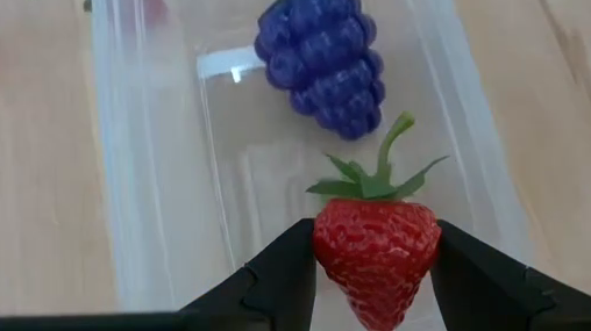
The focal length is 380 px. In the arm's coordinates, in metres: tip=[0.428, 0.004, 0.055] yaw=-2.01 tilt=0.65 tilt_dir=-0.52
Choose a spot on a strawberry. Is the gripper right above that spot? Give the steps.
Strawberry: pixel (376, 254)
Going straight down, the gripper lands at: (377, 240)
Error right in the image: about -0.004 m
Error up in the image: about -0.006 m
Image right, in the arm's axes = (cos(yaw), sin(yaw)) = (cos(-2.01), sin(-2.01)) = (-0.425, -0.905)
Image up, in the arm's axes = (-sin(yaw), cos(yaw)) = (0.905, -0.425)
Move = error right * image right + error up * image up = -0.004 * (-0.425, -0.905) + (-0.006) * (0.905, -0.425) = (-0.004, 0.006) m
New position = tip + move = (0.428, 0.004) + (-0.004, 0.006) = (0.424, 0.010) m
Distance to move = sqrt((-0.004)^2 + 0.006^2) = 0.007 m
Lined up (within 0.02 m)? 0.007 < 0.02, so yes
